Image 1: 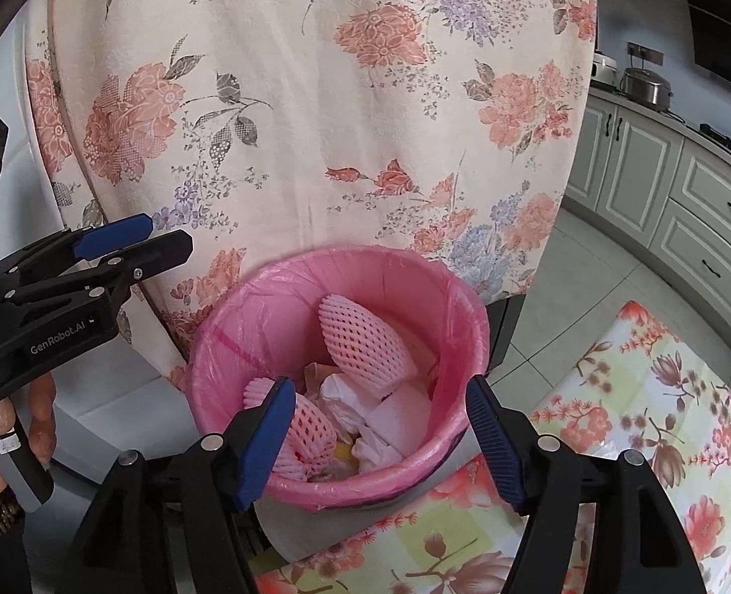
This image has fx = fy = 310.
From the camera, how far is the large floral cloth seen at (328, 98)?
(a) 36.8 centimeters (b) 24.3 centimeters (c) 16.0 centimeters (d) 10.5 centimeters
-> b
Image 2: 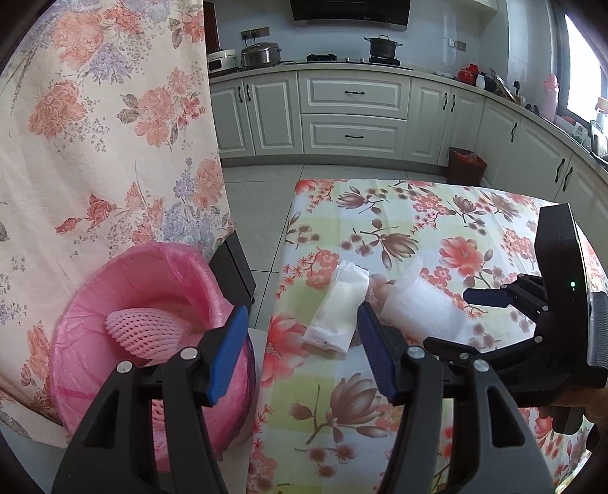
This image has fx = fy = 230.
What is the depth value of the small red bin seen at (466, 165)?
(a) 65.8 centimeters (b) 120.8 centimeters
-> b
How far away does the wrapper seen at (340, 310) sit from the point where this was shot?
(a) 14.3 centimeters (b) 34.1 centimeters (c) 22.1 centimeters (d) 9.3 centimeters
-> c
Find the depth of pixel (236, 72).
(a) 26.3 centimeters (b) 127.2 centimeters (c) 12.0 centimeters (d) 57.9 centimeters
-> b
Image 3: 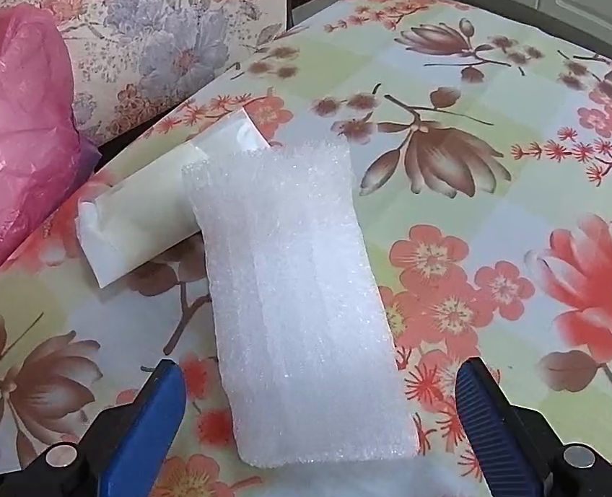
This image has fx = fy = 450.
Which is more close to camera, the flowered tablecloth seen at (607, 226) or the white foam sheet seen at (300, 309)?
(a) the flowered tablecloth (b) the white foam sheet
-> b
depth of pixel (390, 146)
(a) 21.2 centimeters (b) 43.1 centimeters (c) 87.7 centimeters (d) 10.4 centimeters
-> a
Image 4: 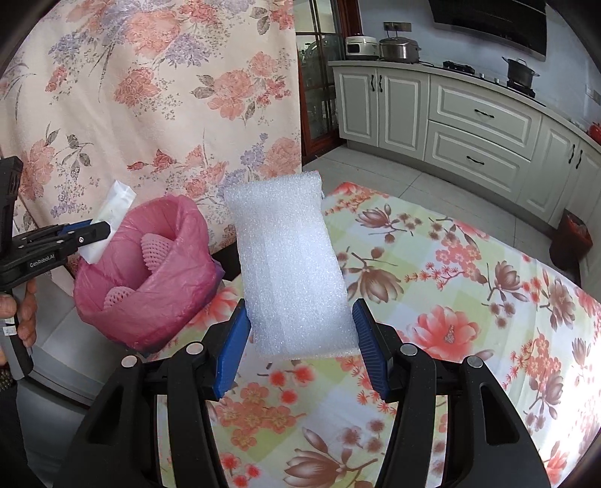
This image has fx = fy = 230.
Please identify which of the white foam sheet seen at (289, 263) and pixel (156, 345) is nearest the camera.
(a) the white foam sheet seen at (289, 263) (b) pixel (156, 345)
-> a
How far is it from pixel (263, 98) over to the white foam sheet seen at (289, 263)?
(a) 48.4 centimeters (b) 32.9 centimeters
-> a
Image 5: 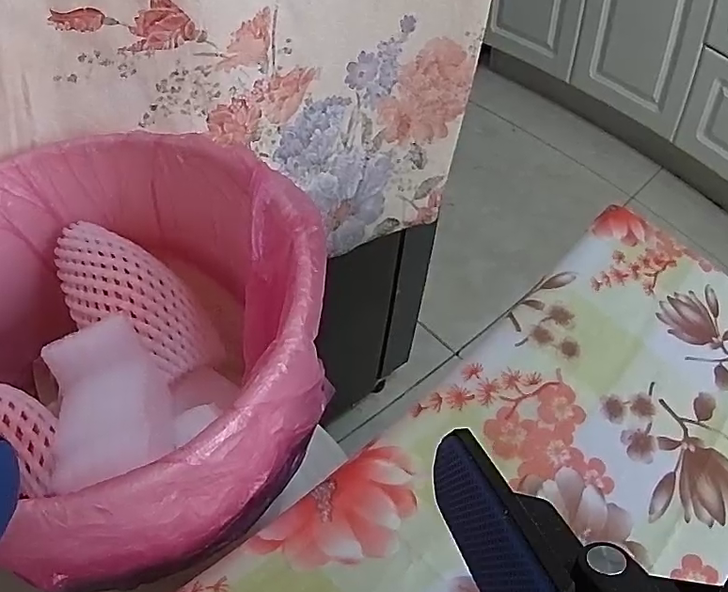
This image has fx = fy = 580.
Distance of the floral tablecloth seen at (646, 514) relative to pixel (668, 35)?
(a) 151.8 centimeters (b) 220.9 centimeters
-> a
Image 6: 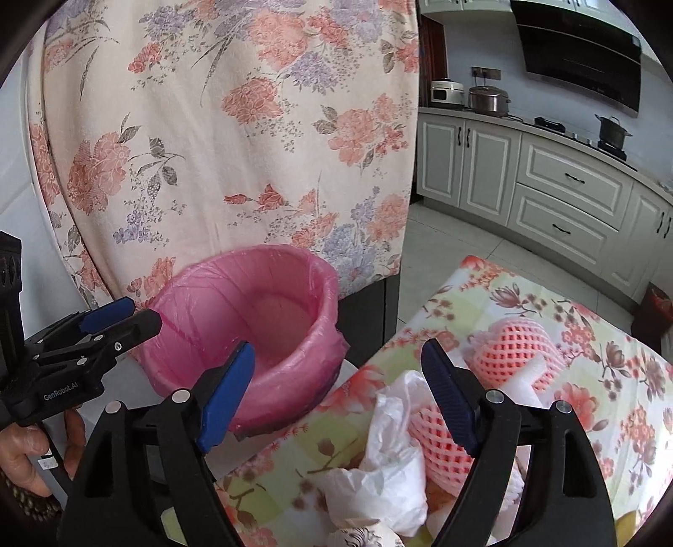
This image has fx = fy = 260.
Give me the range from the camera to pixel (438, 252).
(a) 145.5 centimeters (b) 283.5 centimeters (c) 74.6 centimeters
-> a
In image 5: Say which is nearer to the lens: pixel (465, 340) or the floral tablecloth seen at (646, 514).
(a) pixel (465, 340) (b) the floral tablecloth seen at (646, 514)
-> b
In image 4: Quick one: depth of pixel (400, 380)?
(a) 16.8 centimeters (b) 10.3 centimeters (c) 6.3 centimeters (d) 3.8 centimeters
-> c
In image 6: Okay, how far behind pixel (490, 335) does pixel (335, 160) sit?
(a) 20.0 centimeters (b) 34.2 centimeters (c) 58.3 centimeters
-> a
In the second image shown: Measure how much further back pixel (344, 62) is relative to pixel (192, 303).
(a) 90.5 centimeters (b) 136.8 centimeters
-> a
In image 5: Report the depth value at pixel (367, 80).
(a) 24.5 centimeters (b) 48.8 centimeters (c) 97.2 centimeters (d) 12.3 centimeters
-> b
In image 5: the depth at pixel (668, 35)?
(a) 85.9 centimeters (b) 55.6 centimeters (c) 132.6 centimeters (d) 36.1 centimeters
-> c
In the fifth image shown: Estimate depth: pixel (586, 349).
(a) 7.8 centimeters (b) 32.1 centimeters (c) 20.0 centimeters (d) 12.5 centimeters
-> b
